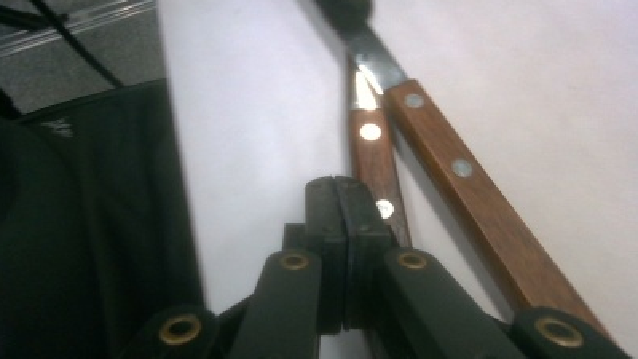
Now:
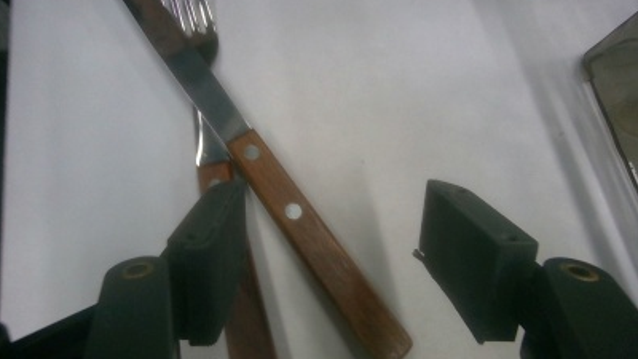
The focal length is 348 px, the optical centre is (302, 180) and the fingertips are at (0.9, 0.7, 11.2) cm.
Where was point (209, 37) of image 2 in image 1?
out of view
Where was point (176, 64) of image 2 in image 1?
[334, 12]
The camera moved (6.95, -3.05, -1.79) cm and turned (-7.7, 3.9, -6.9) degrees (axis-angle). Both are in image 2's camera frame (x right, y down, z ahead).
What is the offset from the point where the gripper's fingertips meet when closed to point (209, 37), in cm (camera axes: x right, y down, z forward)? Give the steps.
Match in image 1: out of view, so can't triangulate
Estimated depth ≈ 15.4 cm
Right of the camera = (x - centre x) · depth / focal length = (209 - 302) · 15.4 / 348 = -4.1 cm
Down from the camera = (y - centre y) · depth / focal length = (37 - 180) · 15.4 / 348 = -6.3 cm
From the fingertips = (right, down, depth) - fingertips = (-4.1, -6.3, 15.4) - (0.9, 0.7, 11.2) = (-5.0, -7.0, 4.2) cm
Between the fingers? no
